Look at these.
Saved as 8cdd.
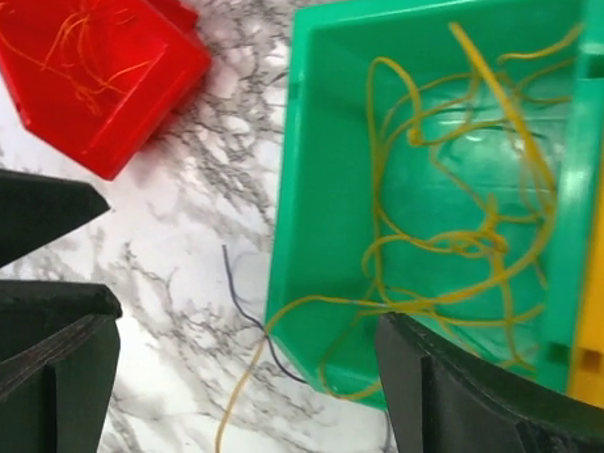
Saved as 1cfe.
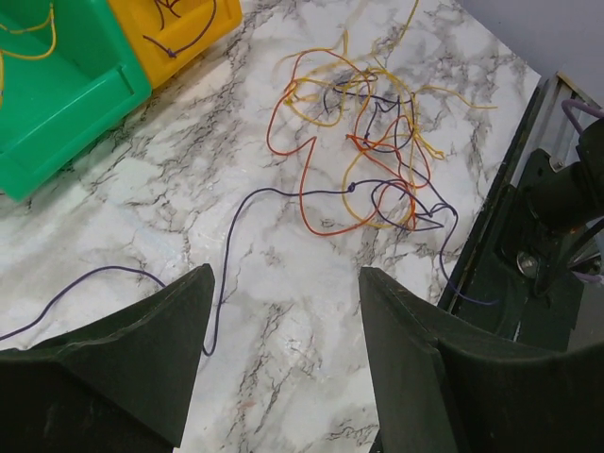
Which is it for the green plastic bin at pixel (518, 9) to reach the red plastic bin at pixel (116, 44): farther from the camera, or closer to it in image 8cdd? Farther
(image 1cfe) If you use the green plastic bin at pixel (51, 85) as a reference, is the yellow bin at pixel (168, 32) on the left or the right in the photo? Right
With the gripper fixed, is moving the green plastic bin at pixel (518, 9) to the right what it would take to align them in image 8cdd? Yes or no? No
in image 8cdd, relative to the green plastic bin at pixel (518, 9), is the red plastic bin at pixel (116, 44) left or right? Left
